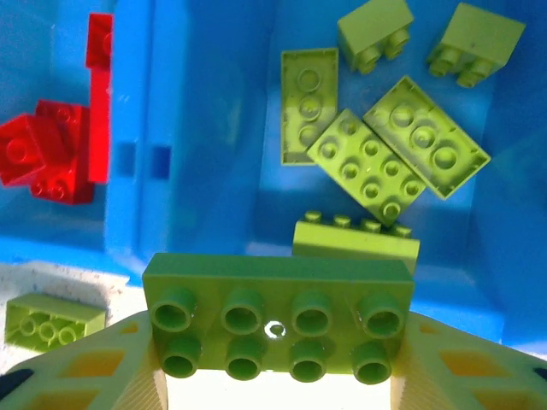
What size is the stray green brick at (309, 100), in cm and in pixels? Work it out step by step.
Real size: about 6.4 cm
Edge pixels: (309, 49), (309, 164)
Apparent size = 164 - 49 = 115 px
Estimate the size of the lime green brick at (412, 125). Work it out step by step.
Real size: about 6.4 cm
Edge pixels: (383, 96), (467, 179)
Apparent size = sqrt((467 - 383)^2 + (179 - 96)^2) = 118 px
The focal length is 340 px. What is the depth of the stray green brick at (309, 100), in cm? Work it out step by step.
Distance from the camera = focal length * real size / apparent size = 340 * 6.4 / 115 = 18.9 cm
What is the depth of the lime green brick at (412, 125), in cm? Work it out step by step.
Distance from the camera = focal length * real size / apparent size = 340 * 6.4 / 118 = 18.4 cm
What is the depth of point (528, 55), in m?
0.161
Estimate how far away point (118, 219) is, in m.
0.109
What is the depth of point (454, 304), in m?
0.157
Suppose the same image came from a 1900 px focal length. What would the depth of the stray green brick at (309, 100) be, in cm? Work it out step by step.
Distance from the camera = focal length * real size / apparent size = 1900 * 6.4 / 115 = 105.7 cm
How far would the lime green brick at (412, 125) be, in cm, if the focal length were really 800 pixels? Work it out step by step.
Distance from the camera = focal length * real size / apparent size = 800 * 6.4 / 118 = 43.4 cm
